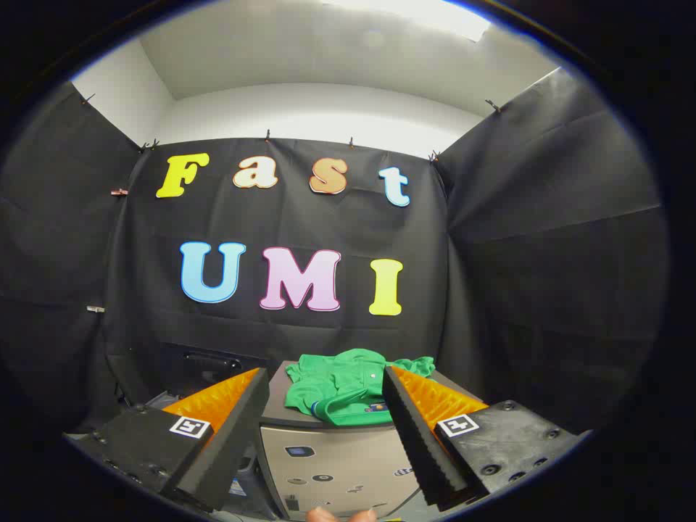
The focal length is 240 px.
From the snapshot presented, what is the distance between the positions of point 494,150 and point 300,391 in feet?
3.55

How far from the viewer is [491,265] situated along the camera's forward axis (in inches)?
32.13

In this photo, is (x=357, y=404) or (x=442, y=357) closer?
(x=357, y=404)

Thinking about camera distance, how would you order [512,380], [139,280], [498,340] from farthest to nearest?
[139,280], [498,340], [512,380]

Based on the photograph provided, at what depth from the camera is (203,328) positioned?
2.838 ft

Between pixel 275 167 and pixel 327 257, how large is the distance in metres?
0.62

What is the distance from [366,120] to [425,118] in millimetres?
449

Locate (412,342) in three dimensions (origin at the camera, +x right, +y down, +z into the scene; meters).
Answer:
(0.315, 0.438, 1.039)

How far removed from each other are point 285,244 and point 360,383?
796 mm

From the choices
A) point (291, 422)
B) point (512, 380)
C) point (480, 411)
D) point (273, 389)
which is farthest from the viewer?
point (512, 380)

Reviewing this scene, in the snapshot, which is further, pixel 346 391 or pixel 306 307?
pixel 306 307

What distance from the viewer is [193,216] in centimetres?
96.8

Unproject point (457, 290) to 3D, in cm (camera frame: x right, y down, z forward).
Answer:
(51.5, 15.1, 102.0)

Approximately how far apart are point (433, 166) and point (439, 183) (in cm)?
15.3

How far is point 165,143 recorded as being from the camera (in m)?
1.01

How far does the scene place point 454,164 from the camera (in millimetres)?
1039

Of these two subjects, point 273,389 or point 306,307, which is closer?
point 273,389

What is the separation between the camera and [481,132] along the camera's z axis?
753 millimetres

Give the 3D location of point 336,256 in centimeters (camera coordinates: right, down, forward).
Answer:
(-5.1, -2.5, 108.9)

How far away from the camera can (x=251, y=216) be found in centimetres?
104.0

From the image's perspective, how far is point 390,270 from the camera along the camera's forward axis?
111.2cm

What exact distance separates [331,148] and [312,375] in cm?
127.9

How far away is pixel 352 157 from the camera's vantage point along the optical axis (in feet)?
4.04
